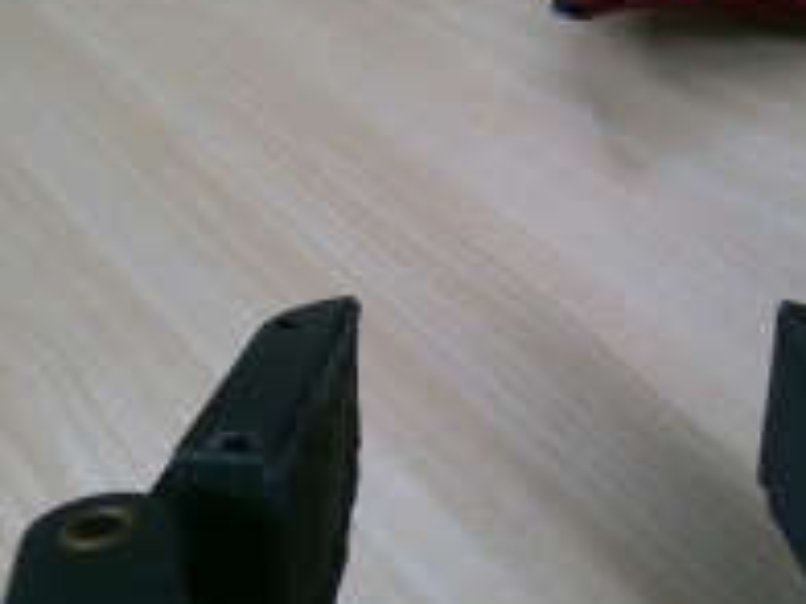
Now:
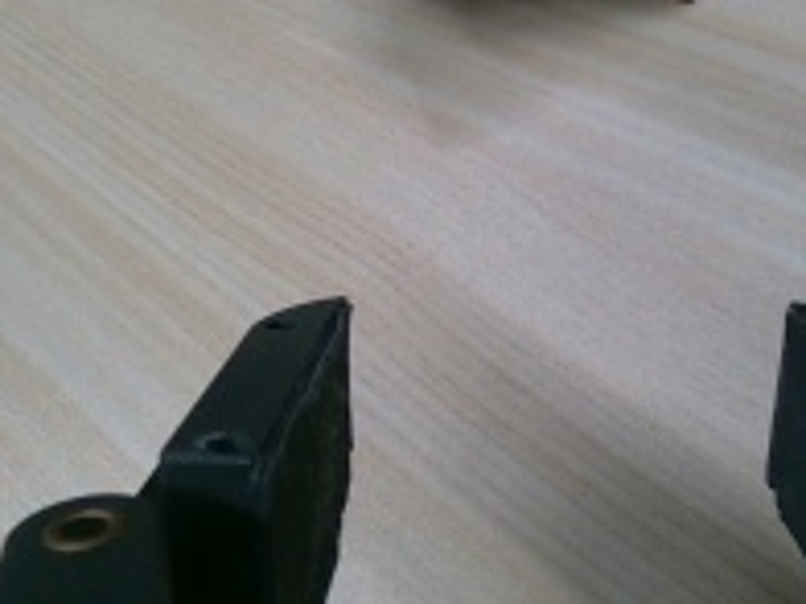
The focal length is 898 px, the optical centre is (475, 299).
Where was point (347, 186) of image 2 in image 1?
[531, 222]
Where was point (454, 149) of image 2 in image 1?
[641, 191]
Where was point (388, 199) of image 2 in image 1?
[573, 237]
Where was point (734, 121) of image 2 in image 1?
out of view
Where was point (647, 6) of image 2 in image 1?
out of view
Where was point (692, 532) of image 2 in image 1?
out of view
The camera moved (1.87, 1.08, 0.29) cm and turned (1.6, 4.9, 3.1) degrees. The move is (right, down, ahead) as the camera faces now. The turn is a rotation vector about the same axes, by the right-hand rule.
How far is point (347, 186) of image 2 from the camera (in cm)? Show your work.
Same point in image 1: (531, 222)
Lens distortion: small
With the camera's turn undone = (531, 222) rotated by (-1.6, -4.9, -3.1) degrees = (451, 246)
Parallax in x = 451 − 347 = 104 px
Pixels from centre = 451 − 475 = -24 px
Depth = (focal length × move right − pixels from centre × move ahead) ÷ parallax = (898 × 1.87 − (-24) × 0.29) ÷ 104 = (1679.26 − (-6.96)) ÷ 104 = 1686.22 ÷ 104 = 16.2 cm
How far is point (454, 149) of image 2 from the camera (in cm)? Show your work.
Same point in image 1: (641, 191)
Lens distortion: small
With the camera's turn undone = (641, 191) rotated by (-1.6, -4.9, -3.1) degrees = (557, 211)
Parallax in x = 557 − 454 = 103 px
Pixels from centre = 557 − 475 = 82 px
Depth = (focal length × move right − pixels from centre × move ahead) ÷ parallax = (898 × 1.87 − 82 × 0.29) ÷ 103 = (1679.26 − 23.78) ÷ 103 = 1655.48 ÷ 103 = 16.1 cm
